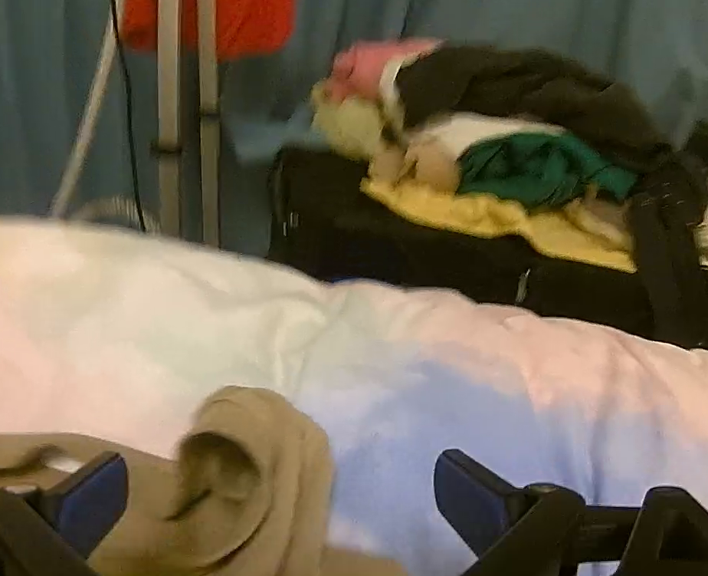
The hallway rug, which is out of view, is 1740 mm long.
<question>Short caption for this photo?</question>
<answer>Gripper over a bed with clothes</answer>
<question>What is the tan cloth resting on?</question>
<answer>It is resting on soft, pastel-coloured bedding.</answer>
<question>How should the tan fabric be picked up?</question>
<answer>Pinch a raised fold gently and lift it slowly so it doesn't drag the bedding along.</answer>
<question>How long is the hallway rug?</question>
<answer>The hallway rug is 1740 mm long.</answer>
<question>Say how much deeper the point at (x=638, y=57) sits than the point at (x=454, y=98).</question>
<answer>about 15.0 cm</answer>
